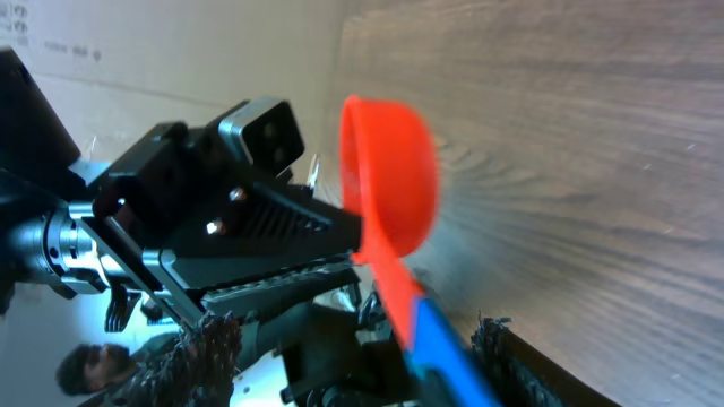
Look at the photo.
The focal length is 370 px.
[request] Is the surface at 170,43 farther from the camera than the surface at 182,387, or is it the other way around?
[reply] The surface at 170,43
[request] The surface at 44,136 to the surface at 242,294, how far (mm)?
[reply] Around 123 mm
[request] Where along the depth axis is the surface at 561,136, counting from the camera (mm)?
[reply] Around 288 mm
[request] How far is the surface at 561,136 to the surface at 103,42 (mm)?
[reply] Around 706 mm
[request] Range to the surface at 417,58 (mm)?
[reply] Around 490 mm
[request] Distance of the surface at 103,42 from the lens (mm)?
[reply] Around 612 mm
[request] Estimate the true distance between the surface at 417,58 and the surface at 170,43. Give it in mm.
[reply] Around 454 mm
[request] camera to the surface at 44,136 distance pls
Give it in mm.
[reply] Around 173 mm
